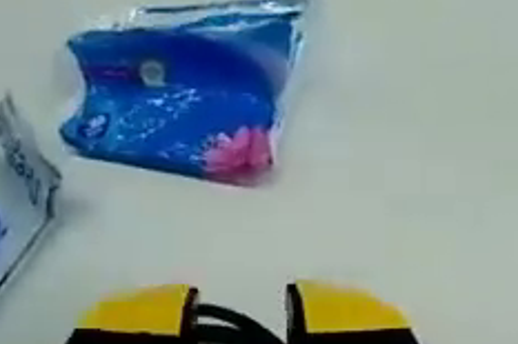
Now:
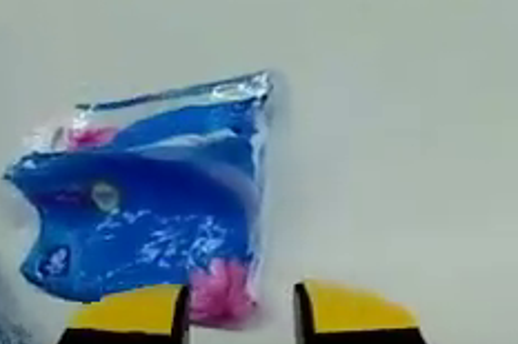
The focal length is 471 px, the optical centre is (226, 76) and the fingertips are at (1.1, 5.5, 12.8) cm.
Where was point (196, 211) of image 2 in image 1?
[232, 89]
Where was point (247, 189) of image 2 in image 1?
[281, 68]
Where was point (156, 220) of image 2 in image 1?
[194, 95]
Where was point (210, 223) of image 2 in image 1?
[243, 99]
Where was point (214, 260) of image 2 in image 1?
[240, 128]
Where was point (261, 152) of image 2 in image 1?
[296, 49]
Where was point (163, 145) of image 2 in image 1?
[212, 29]
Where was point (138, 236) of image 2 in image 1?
[176, 107]
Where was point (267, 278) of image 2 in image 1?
[285, 149]
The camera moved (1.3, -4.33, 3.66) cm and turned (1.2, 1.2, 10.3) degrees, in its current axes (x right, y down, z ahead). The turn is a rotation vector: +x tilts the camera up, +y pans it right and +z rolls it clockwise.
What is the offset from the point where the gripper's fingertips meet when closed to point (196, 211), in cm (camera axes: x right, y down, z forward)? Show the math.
Same point in image 1: (232, 89)
Lens distortion: small
Corrected for the turn = (232, 89) rotated by (-1.2, -1.2, -10.3) degrees = (225, 98)
Disparity in y = 98 − 211 = -113 px
Pixels from centre = 98 − 76 = 22 px
Depth = (focal length × move down − pixels from centre × move ahead) / disparity = (471 × (-4.33) − 22 × 3.66) / (-113) = (-2039.43 − 80.52) / (-113) = -2119.95 / (-113) = 18.8 cm
Right of the camera ≈ -1.2 cm
Down from the camera ≈ 5.6 cm
From the fingertips = (right, down, depth) − fingertips = (-1.2, 5.6, 18.8) − (1.1, 5.5, 12.8) = (-2.3, 0.1, 6.0) cm
Between the fingers? no
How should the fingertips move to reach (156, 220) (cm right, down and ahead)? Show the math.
Same point in image 1: (194, 95)
Lens distortion: small
Corrected for the turn = (194, 95) rotated by (-1.2, -1.2, -10.3) degrees = (189, 111)
Disparity in y = 111 − 220 = -109 px
Pixels from centre = 111 − 76 = 35 px
Depth = (focal length × move down − pixels from centre × move ahead) / disparity = (471 × (-4.33) − 35 × 3.66) / (-109) = (-2039.43 − 128.1) / (-109) = -2167.53 / (-109) = 19.9 cm
Right of the camera ≈ -3.1 cm
Down from the camera ≈ 6.4 cm
From the fingertips = (right, down, depth) − fingertips = (-3.1, 6.4, 19.9) − (1.1, 5.5, 12.8) = (-4.2, 0.9, 7.1) cm
Between the fingers? no
